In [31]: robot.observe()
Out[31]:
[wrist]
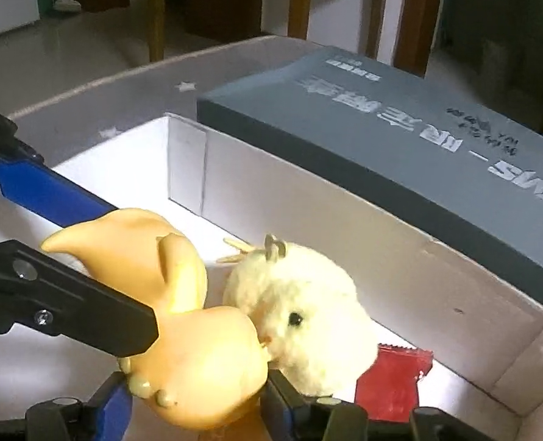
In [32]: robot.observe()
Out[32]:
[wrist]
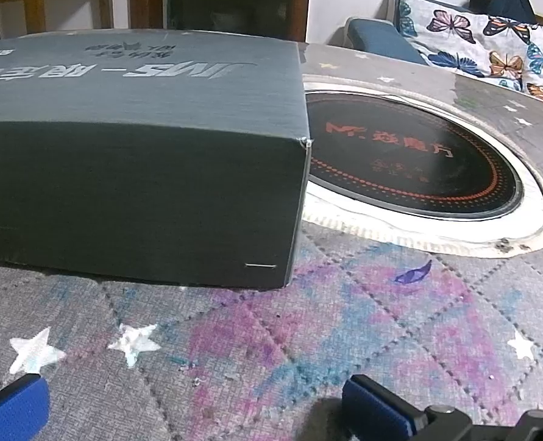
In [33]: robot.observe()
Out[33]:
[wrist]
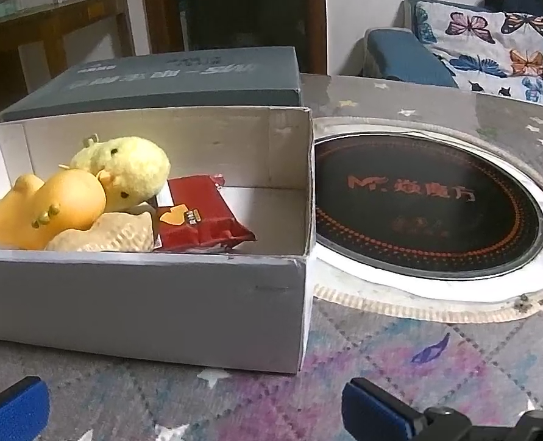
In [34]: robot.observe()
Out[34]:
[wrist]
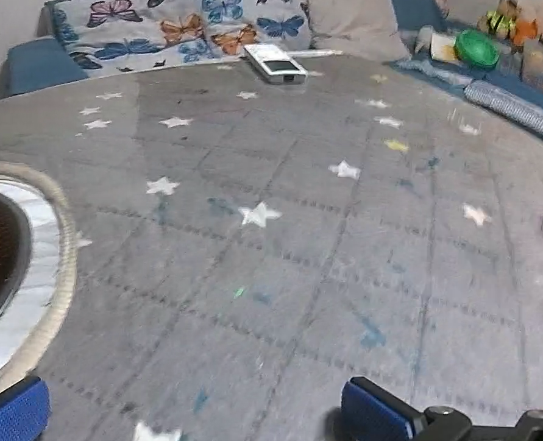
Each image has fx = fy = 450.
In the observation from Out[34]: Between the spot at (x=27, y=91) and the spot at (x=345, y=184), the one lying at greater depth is the spot at (x=27, y=91).
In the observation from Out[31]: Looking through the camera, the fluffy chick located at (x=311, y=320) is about 16.9 cm away.
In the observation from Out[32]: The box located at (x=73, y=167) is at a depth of 16.5 cm.
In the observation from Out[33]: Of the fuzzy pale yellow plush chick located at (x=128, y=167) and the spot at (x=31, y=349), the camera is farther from the fuzzy pale yellow plush chick located at (x=128, y=167).
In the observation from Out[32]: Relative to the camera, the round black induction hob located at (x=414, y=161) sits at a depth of 33.5 cm.
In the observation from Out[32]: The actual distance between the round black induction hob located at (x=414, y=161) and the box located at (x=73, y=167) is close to 25.5 cm.
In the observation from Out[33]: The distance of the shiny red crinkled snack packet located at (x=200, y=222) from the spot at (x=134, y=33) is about 214.9 cm.
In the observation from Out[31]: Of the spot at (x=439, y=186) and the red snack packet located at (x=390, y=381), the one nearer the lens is the red snack packet located at (x=390, y=381).
